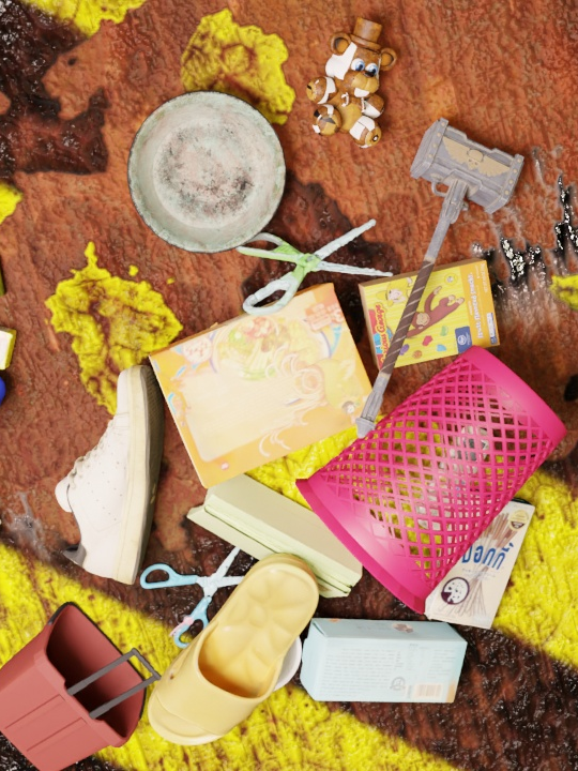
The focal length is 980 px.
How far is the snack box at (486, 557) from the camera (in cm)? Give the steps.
Opposite edges: (512, 500), (464, 625)
Physical span across the line of sight ~ 14.7 cm
Span in pixels = sqrt((512 - 464)**2 + (625 - 500)**2) = 134 px
Distance from the camera = focal length * physical span / span in pixels = 980 * 14.7 / 134 = 107.5 cm
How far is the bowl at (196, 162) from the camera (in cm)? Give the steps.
Opposite edges: (205, 90), (206, 253)
Physical span across the line of sight ~ 16.4 cm
Span in pixels = sqrt((206 - 205)**2 + (253 - 90)**2) = 163 px
Distance from the camera = focal length * physical span / span in pixels = 980 * 16.4 / 163 = 98.6 cm
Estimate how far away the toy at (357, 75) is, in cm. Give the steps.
Opposite edges: (357, 18), (333, 134)
Physical span across the line of sight ~ 11.6 cm
Span in pixels = sqrt((357 - 333)**2 + (134 - 18)**2) = 118 px
Distance from the camera = focal length * physical span / span in pixels = 980 * 11.6 / 118 = 96.3 cm
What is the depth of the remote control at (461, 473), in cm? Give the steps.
Opposite edges: (469, 425), (452, 518)
Physical span across the line of sight ~ 10.2 cm
Span in pixels = sqrt((469 - 452)**2 + (518 - 425)**2) = 95 px
Distance from the camera = focal length * physical span / span in pixels = 980 * 10.2 / 95 = 105.2 cm
